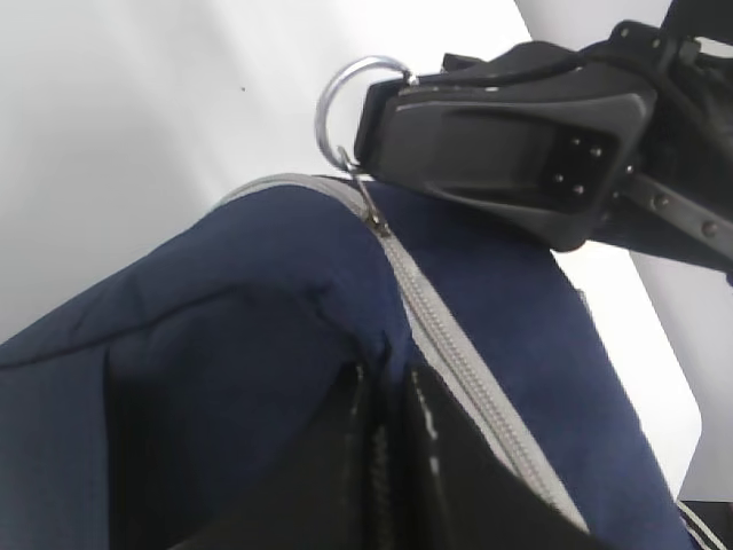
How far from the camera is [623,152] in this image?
15.4cm

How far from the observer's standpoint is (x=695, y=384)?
73.3cm

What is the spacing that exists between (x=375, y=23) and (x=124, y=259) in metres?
0.309

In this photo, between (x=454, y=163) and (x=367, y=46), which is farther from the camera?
(x=367, y=46)

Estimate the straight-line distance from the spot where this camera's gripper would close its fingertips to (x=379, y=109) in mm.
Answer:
70

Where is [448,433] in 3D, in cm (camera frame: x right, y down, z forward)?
(1.3, 2.7, 8.8)

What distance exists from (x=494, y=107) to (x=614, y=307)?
0.554 m

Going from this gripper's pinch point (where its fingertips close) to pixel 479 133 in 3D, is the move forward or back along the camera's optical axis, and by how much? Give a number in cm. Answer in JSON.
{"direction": "forward", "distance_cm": 2.7}

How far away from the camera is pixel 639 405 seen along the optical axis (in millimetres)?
606

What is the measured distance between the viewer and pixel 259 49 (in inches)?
15.37

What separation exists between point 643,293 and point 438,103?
64.6 cm

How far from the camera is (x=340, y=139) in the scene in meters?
0.412

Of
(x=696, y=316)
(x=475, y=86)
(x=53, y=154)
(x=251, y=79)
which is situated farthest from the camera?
(x=696, y=316)

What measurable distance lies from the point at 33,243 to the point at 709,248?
27.1 cm

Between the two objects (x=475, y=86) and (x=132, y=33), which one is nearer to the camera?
(x=475, y=86)

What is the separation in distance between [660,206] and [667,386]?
60.0cm

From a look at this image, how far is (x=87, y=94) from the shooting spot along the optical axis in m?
0.302

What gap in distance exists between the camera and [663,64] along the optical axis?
0.164 metres

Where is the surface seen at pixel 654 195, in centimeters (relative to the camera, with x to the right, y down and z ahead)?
(7.9, -1.7, 15.5)

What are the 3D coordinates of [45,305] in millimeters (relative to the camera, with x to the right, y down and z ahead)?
(-148, 23, 261)

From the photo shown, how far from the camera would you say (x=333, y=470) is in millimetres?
78

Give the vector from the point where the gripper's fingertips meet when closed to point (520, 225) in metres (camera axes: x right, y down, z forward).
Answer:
(0.043, -0.041, 0.045)

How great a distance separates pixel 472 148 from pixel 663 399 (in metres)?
0.620

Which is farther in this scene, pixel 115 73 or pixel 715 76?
pixel 115 73

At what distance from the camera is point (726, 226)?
0.143 meters

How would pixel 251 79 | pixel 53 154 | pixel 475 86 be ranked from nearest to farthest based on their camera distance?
pixel 475 86, pixel 53 154, pixel 251 79

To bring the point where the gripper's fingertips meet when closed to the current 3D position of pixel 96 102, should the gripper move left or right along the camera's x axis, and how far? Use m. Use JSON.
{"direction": "left", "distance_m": 0.147}
